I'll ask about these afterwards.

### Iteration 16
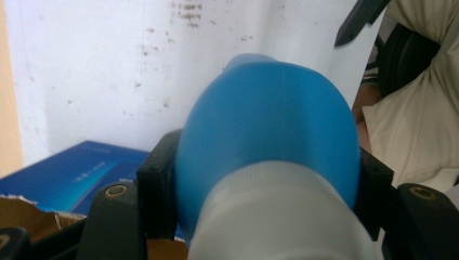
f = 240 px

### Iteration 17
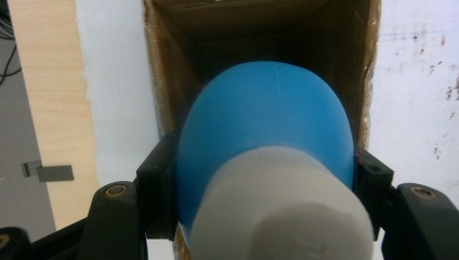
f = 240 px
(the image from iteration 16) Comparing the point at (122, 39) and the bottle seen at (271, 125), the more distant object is the point at (122, 39).
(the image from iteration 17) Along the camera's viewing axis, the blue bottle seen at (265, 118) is 2.9 inches out.
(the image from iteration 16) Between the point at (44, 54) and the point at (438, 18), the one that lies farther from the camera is the point at (438, 18).
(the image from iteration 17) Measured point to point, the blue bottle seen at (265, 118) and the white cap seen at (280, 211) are 1.2 inches apart.
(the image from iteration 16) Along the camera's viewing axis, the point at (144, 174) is 3.0 inches out.
